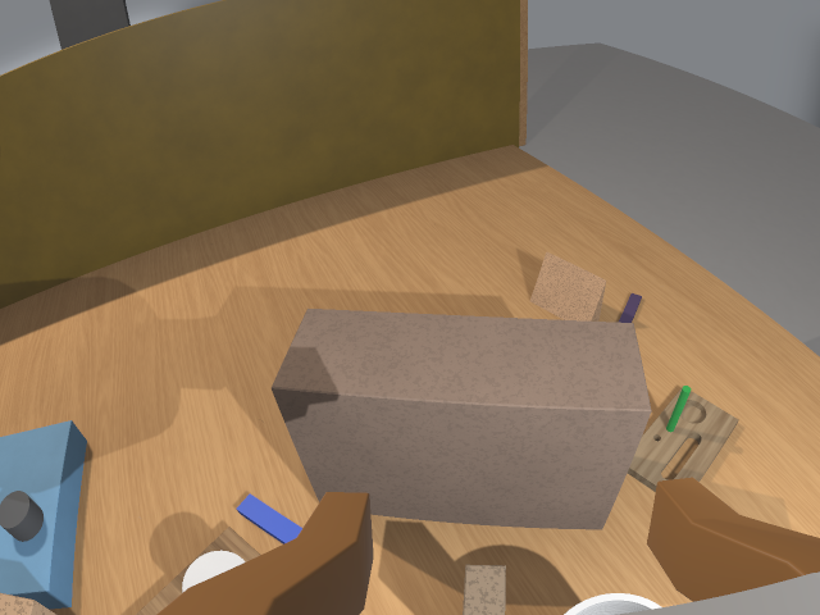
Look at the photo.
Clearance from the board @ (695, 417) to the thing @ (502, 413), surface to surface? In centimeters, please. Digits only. 1.6
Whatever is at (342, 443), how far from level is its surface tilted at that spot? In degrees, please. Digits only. 90
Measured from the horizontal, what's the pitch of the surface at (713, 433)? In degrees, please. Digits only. 0
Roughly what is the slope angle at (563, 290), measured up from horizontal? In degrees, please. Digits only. 66
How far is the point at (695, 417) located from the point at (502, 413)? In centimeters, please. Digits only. 23.4
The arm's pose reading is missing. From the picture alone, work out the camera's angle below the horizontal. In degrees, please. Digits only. 39
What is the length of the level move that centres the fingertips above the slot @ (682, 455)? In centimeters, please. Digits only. 23.1
